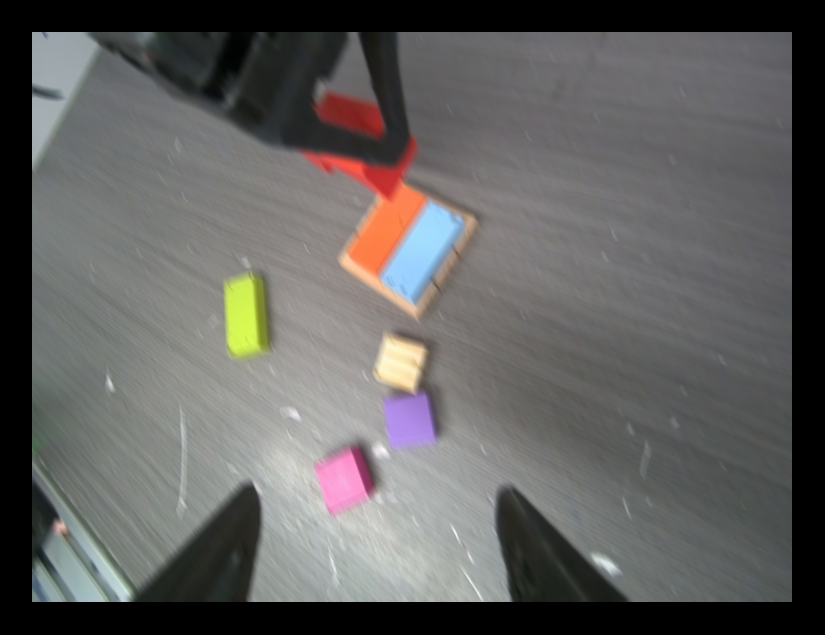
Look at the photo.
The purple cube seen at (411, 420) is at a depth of twenty centimetres.
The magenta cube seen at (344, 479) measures three centimetres across.
